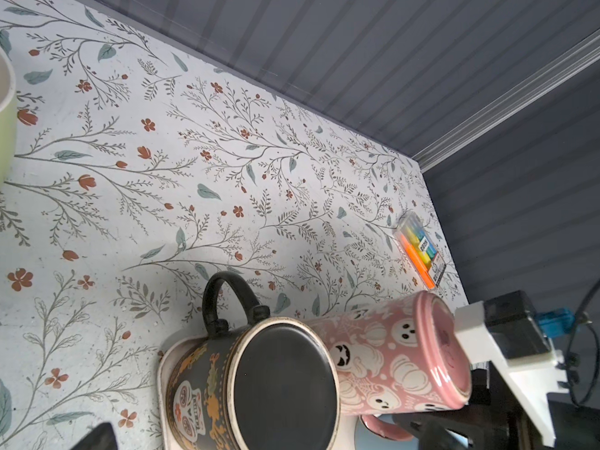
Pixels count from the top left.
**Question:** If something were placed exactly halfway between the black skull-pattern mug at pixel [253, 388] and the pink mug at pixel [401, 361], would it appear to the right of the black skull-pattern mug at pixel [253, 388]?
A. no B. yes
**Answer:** B. yes

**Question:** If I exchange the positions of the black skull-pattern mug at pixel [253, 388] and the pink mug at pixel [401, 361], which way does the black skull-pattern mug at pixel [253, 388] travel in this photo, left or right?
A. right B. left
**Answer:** A. right

